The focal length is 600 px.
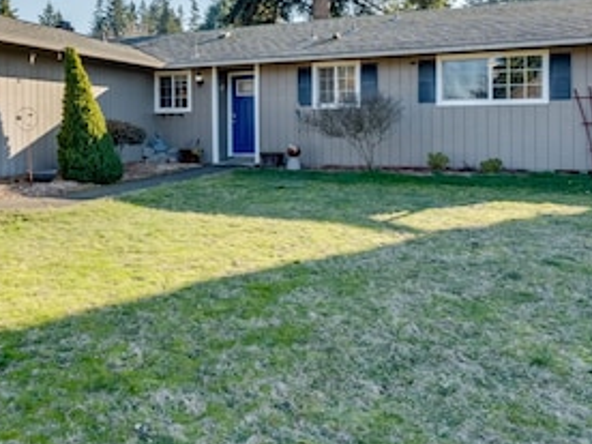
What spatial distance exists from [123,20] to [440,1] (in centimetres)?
4365

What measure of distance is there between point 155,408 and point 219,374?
475mm

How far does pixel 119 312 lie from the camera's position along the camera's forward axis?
414cm

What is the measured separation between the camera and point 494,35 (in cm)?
1262

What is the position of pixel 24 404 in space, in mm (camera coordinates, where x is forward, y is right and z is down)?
(2820, -1303, 861)

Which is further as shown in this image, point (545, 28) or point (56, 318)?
point (545, 28)

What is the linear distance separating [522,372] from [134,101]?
41.0ft

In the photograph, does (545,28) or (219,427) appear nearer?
(219,427)

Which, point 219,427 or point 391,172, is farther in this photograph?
point 391,172

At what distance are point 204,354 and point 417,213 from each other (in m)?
5.41

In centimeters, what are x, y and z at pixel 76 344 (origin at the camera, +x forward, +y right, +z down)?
(356, -133, 72)

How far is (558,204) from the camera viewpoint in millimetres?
9397

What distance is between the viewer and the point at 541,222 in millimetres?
8016

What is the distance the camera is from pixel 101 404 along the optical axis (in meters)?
2.89

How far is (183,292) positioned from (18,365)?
5.13 ft

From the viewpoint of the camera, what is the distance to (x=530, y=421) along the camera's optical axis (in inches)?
121

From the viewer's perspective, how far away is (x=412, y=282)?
5174 mm

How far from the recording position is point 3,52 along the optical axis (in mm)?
10170

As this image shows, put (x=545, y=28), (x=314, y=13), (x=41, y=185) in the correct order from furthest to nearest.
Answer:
1. (x=314, y=13)
2. (x=545, y=28)
3. (x=41, y=185)

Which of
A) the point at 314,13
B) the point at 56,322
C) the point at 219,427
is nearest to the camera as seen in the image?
the point at 219,427

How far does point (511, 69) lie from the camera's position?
12796 mm

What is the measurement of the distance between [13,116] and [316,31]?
26.2ft

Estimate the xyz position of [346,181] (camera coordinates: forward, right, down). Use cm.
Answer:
(1189, 85, -85)
